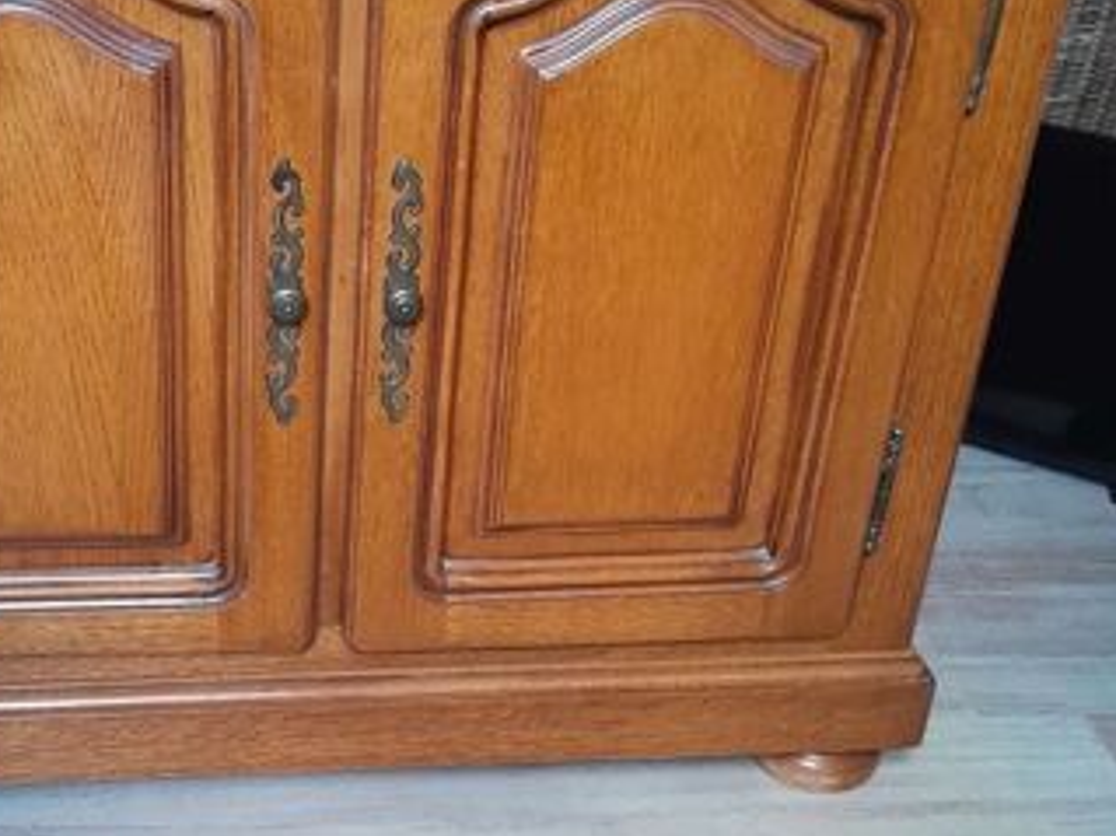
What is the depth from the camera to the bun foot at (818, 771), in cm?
138.5
